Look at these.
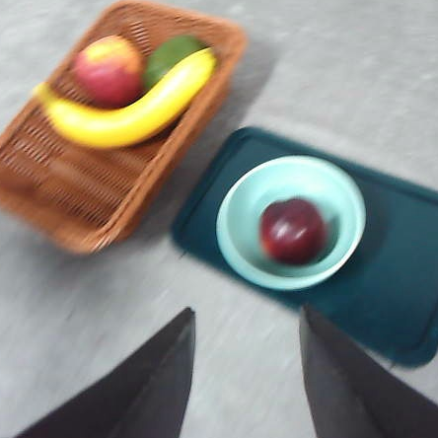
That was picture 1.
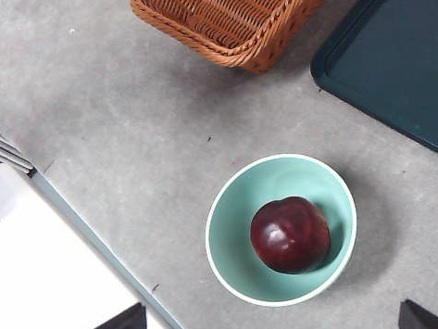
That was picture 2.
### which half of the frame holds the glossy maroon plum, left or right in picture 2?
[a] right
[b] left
a

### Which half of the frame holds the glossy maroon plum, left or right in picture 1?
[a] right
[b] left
a

